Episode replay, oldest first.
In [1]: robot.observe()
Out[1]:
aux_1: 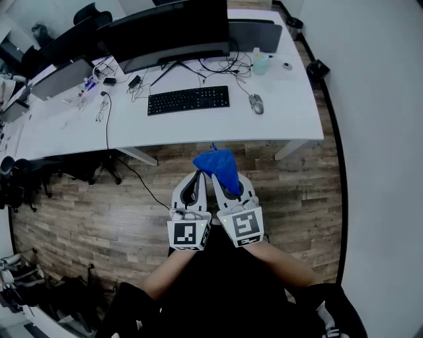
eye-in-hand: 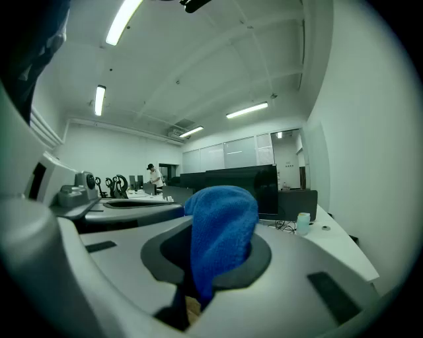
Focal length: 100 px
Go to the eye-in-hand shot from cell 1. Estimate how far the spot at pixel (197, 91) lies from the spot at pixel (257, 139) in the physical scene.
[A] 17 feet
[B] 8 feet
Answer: [B]
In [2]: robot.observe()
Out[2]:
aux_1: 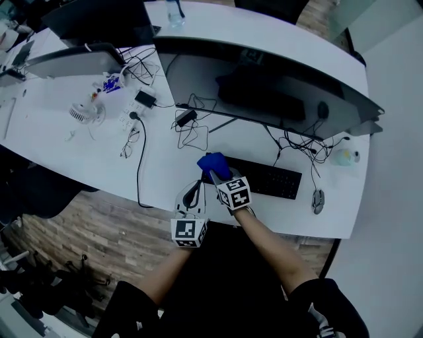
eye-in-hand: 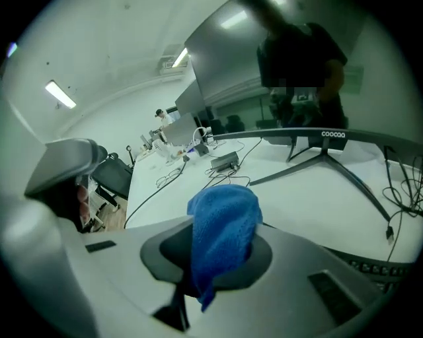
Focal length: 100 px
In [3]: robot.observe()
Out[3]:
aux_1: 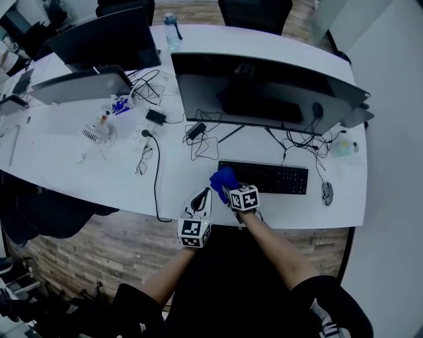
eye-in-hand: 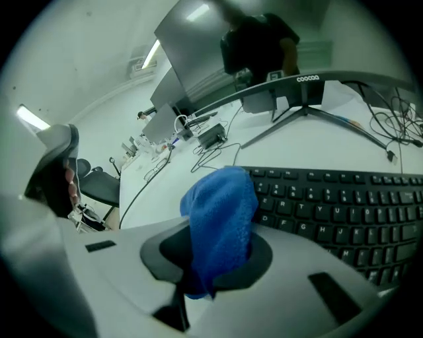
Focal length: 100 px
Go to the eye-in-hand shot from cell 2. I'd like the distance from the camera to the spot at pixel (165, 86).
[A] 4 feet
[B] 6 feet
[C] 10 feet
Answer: [C]
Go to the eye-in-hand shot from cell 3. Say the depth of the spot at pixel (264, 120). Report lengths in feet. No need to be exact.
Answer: 1 foot
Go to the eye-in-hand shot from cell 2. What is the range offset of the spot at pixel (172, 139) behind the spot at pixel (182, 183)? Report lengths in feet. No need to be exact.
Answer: 2 feet
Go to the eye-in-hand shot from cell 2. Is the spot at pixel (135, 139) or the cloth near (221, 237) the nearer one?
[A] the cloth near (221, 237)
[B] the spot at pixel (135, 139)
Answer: [A]
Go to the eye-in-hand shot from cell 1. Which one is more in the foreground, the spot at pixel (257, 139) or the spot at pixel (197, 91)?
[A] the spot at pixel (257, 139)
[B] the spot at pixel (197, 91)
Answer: [B]
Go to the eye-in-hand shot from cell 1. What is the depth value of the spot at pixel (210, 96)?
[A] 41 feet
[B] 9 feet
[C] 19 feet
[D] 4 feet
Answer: [B]
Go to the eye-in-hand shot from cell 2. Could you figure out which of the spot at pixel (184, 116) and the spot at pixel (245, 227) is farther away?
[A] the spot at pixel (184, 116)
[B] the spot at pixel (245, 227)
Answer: [A]
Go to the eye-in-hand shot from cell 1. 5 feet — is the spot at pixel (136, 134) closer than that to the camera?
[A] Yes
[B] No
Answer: [B]
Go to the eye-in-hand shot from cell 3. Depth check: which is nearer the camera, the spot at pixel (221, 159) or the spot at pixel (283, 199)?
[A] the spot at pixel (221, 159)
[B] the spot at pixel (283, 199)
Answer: [B]
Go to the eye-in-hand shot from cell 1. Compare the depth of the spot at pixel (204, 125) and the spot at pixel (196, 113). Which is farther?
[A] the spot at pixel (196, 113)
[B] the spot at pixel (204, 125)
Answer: [B]
